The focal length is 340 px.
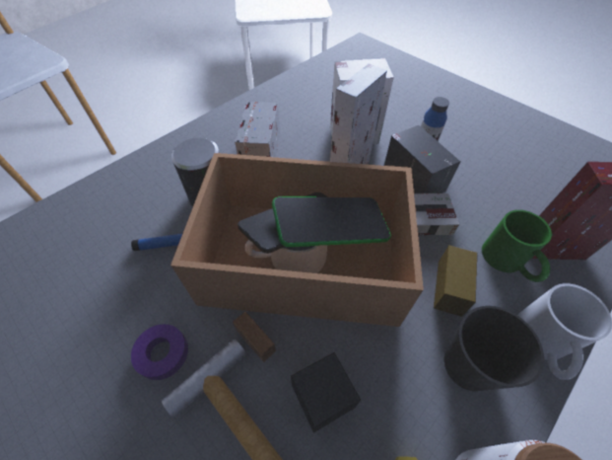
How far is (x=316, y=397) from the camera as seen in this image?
0.39 metres

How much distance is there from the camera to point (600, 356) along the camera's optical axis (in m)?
1.12

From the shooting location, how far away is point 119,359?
0.47 meters

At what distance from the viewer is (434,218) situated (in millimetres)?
569

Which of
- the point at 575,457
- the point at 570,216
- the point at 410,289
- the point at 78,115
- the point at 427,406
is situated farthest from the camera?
the point at 78,115

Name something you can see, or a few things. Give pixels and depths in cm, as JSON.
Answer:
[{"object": "marker", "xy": [156, 242], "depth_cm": 55.6}, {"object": "bottle", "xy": [436, 117], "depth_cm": 64.2}, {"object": "block", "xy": [324, 392], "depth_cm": 38.8}, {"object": "box", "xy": [357, 115], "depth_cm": 52.9}]

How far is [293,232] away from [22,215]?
1.701 feet

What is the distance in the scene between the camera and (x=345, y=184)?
542 mm

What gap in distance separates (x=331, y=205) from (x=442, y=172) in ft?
0.74

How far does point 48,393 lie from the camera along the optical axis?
0.44 meters

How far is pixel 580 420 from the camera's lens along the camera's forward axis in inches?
40.08

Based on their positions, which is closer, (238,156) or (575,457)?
(575,457)

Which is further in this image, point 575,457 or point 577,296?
point 577,296

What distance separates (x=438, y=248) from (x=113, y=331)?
20.20 inches

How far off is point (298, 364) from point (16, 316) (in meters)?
0.42

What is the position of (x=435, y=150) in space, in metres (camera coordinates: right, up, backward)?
(0.225, 0.138, -0.596)

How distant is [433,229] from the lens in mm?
572

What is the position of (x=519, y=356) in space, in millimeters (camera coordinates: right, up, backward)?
(256, -151, -410)
